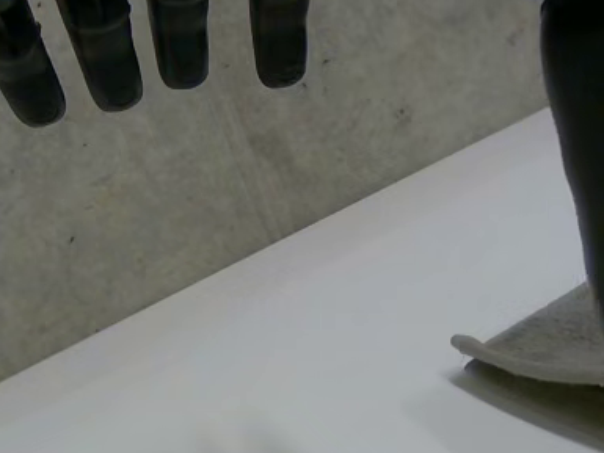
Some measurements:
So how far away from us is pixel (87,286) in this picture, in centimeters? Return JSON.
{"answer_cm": 64.2}
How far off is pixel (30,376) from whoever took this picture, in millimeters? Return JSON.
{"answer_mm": 585}
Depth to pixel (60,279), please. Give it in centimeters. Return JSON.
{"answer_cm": 63.1}
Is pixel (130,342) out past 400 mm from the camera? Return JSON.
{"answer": true}
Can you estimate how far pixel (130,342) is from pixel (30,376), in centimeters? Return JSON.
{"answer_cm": 10.9}
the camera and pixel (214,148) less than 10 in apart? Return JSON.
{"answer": false}
